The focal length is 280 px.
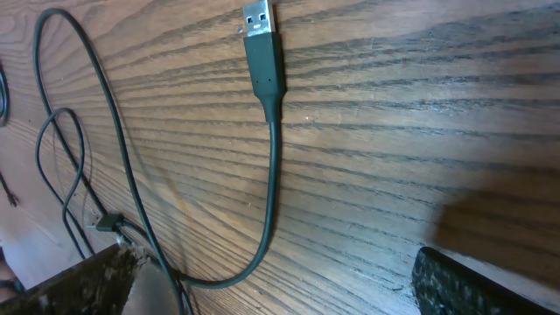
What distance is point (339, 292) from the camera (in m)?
0.132

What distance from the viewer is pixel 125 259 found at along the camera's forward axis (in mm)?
89

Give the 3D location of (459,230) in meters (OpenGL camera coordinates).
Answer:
(0.063, -0.026, -0.097)

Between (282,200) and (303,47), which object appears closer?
(303,47)

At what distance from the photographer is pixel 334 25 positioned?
10.6 centimetres

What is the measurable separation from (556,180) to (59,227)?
1.574 feet

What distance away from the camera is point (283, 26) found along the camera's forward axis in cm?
11.8

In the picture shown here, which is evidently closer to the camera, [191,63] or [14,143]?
[191,63]

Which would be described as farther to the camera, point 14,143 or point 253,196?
point 14,143

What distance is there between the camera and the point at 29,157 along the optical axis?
38.4 centimetres

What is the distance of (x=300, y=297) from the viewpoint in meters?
0.147

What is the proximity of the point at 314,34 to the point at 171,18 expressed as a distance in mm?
91

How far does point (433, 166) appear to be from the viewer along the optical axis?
0.097 metres

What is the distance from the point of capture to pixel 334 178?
0.120m

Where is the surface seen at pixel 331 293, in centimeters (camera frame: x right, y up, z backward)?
(2.5, -6.6, -13.5)

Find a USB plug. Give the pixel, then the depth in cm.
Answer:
[262,35], 11.5 cm

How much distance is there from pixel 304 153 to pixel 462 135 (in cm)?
6.0

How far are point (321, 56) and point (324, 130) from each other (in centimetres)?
3.0
